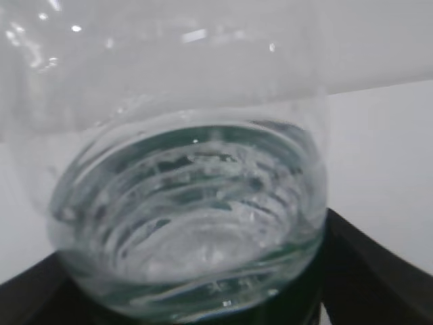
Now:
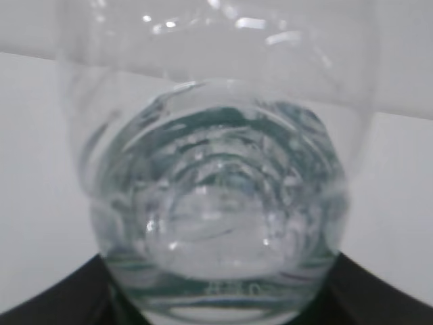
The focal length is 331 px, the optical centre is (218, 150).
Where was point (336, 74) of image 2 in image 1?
[294, 53]
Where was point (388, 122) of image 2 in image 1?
[388, 94]
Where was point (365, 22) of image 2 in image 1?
out of view
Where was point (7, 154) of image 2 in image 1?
out of view
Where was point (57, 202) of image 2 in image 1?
out of view
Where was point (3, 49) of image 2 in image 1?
out of view
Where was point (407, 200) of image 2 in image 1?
out of view
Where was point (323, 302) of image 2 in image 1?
on the gripper
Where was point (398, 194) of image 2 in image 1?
out of view
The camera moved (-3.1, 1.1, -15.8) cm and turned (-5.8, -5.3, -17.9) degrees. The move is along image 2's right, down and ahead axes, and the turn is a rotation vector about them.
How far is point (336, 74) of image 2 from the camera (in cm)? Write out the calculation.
Same point in image 1: (294, 53)
Lens distortion: small
Corrected for the turn = (294, 53) rotated by (5.8, 5.3, 17.9) degrees = (363, 48)
Shift in x = 363 − 336 = 27 px
Pixels from centre = 363 − 218 = 145 px
Depth = (focal length × move right − pixels from centre × move ahead) ÷ shift = (331 × (-3.1) − 145 × (-15.8)) ÷ 27 = (-1026.1 − (-2291)) ÷ 27 = 1264.9 ÷ 27 = 46.8 cm
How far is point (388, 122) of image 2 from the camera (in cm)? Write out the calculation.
Same point in image 1: (388, 94)
Lens distortion: small
Corrected for the turn = (388, 94) rotated by (5.8, 5.3, 17.9) degrees = (447, 120)
Shift in x = 447 − 388 = 59 px
Pixels from centre = 447 − 218 = 229 px
Depth = (focal length × move right − pixels from centre × move ahead) ÷ shift = (331 × (-3.1) − 229 × (-15.8)) ÷ 59 = (-1026.1 − (-3618.2)) ÷ 59 = 2592.1 ÷ 59 = 43.9 cm
